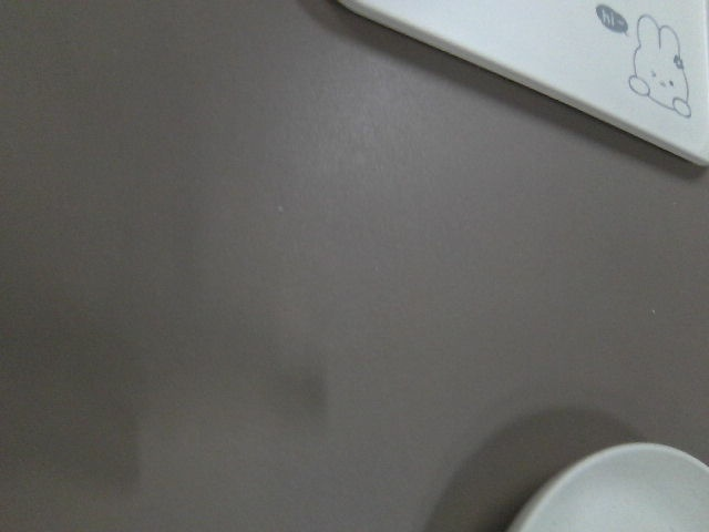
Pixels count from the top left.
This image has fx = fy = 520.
- Report the depth value at the spot at (x=295, y=324). Round it. Tell me briefly.
- Close to 21cm.
- what depth is the spot at (x=88, y=343) at
Round it. Tell me briefly.
- Somewhere near 17cm.
- If you measured straight from the spot at (x=88, y=343) to the spot at (x=493, y=45) with a ruler, what would you get? Round it. Tell me briefly.
- About 24cm apart.
- Compute the depth of the spot at (x=376, y=75) in camera coordinates. Round it. Tell me briefly.
- Depth: 24cm.
- Which is more close to camera, the spot at (x=232, y=507) or the spot at (x=690, y=40)? Tell me briefly.
- The spot at (x=232, y=507) is nearer the lens.
- what is distance of the spot at (x=240, y=137) to the camera
Round it. Tell me briefly.
- Estimated at 21cm.
- Work out how far the spot at (x=240, y=137) is from the spot at (x=232, y=507). Round it. Tell me briefly.
- Roughly 14cm.
- Camera-to-spot at (x=493, y=45) range? Round it. Tell me briefly.
- Somewhere near 27cm.
